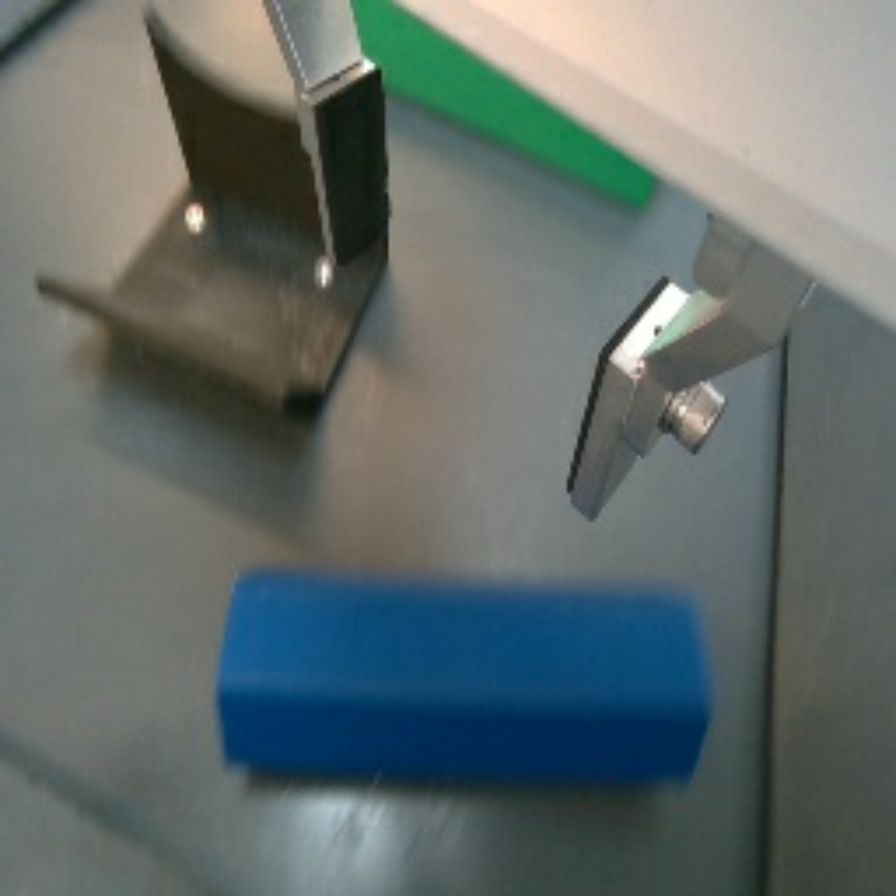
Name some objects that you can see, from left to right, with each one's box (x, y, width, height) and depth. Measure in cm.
black metal bracket: [38, 14, 350, 396], 27.5 cm
blue rectangular block: [217, 570, 493, 214], 16.1 cm
green block: [354, 0, 300, 206], 34.0 cm

